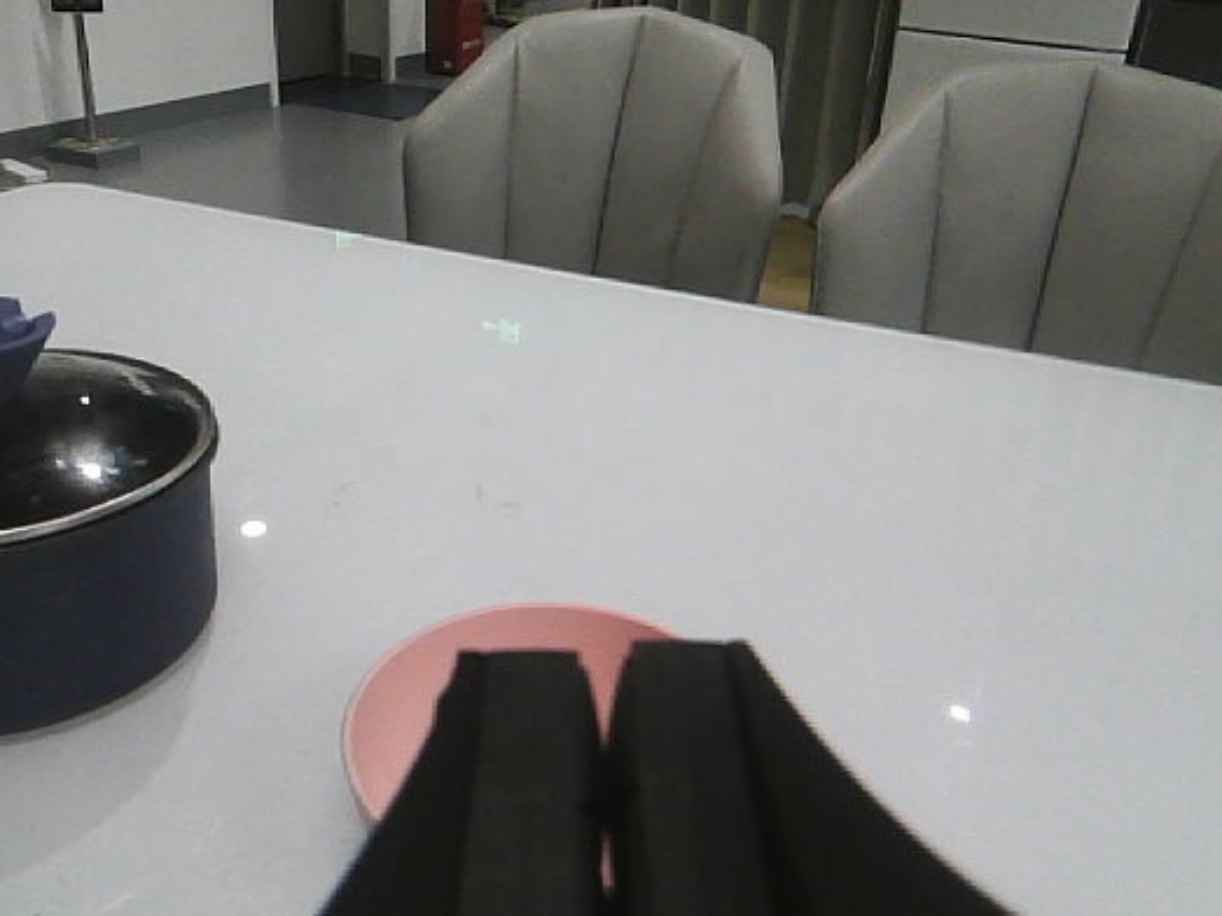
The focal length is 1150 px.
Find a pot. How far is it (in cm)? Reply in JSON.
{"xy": [26, 540], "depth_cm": 40.0}
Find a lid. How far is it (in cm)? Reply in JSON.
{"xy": [103, 428], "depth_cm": 46.7}
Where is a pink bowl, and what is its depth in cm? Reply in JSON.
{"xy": [389, 716], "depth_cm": 40.0}
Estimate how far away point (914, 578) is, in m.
0.58
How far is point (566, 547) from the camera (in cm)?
58.1
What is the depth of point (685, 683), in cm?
10.2
